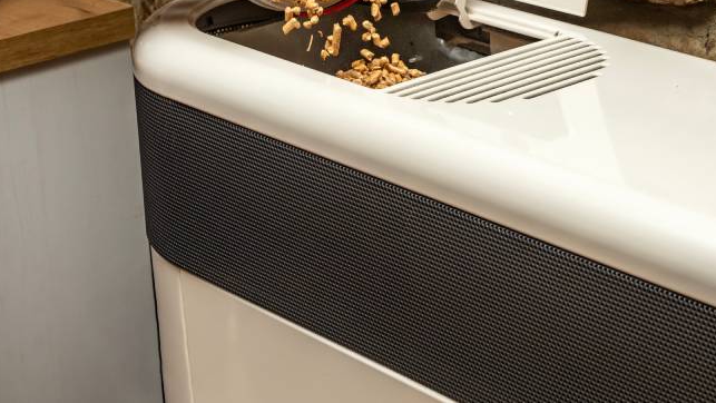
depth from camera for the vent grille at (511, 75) Approximately 140.4 centimeters.
